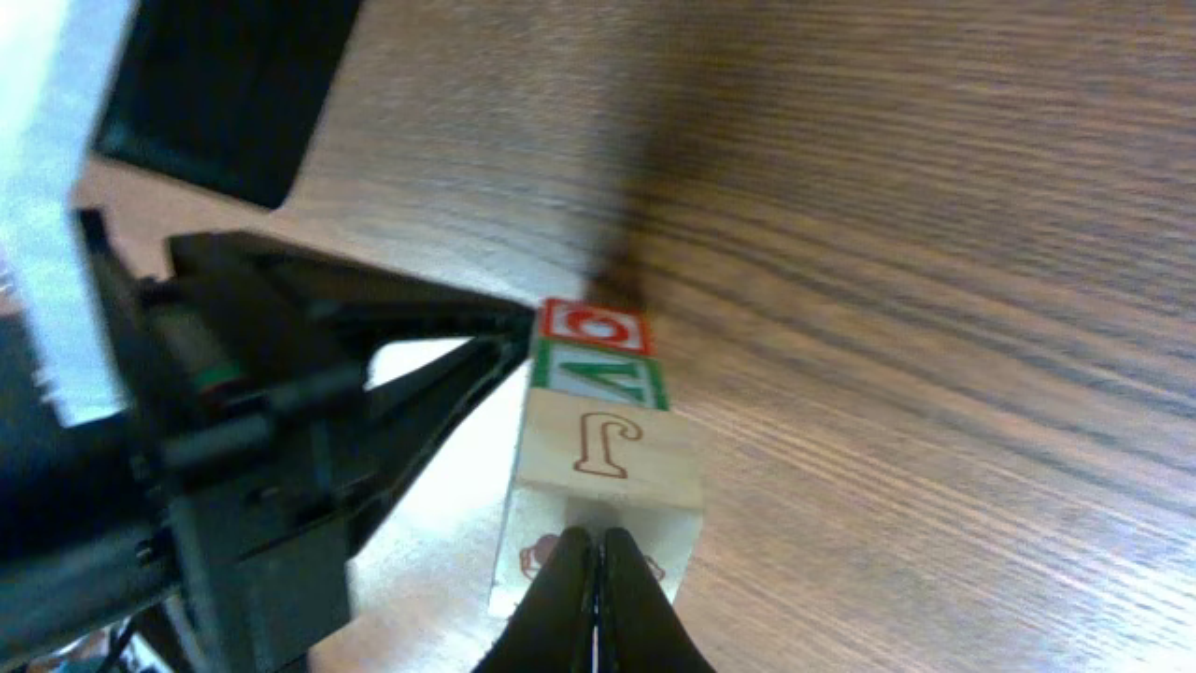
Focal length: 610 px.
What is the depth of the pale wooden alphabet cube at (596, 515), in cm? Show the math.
True span ≈ 3.2 cm
Edges: (509, 499), (698, 535)
Apparent span = √((698 - 509)² + (535 - 499)²) = 192 px
Depth = focal length × true span / apparent span = 610 × 3.2 / 192 = 10.2 cm
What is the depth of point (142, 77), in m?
0.077
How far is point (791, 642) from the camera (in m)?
0.174
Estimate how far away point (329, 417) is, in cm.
9.0
